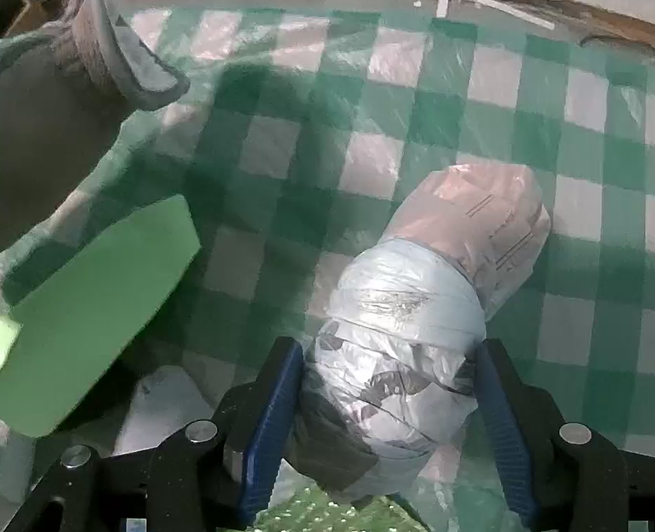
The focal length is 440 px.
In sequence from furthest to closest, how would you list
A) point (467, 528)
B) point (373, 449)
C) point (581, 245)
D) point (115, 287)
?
1. point (115, 287)
2. point (581, 245)
3. point (467, 528)
4. point (373, 449)

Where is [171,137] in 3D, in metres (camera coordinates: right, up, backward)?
(-0.097, 0.076, -0.246)

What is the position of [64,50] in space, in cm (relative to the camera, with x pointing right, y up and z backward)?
(-9.9, 7.5, -12.4)

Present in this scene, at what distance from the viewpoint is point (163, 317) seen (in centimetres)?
22.5

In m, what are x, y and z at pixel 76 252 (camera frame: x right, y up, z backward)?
(-0.154, 0.006, -0.235)

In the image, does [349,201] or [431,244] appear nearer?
[431,244]

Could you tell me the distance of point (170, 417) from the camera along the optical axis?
17.3 cm

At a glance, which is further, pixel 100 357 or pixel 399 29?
pixel 399 29

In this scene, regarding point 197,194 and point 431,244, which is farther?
point 197,194

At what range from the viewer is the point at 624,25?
614 mm

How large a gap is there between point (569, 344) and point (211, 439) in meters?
0.188

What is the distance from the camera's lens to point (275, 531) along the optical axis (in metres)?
0.173

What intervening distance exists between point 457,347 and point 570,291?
132 mm

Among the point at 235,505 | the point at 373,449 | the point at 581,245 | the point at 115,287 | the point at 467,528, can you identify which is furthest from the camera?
the point at 115,287

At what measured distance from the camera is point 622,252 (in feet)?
0.659

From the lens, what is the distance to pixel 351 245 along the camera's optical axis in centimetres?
22.4

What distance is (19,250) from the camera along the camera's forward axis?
0.235m

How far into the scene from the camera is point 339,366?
0.111 metres

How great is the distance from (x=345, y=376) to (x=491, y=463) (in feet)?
0.417

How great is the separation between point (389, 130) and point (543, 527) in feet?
0.692

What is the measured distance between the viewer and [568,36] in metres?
0.646

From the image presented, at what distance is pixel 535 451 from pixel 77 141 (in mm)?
165

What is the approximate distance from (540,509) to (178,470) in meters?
0.063
